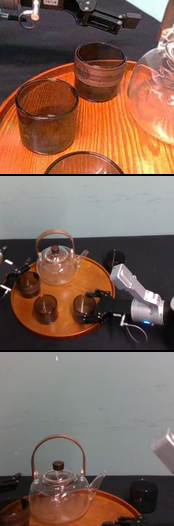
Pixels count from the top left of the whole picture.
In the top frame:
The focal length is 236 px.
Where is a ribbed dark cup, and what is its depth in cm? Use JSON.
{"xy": [99, 72], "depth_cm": 29.8}
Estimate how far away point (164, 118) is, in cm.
26.1
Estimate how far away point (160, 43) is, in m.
0.29
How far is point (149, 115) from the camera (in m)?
0.27
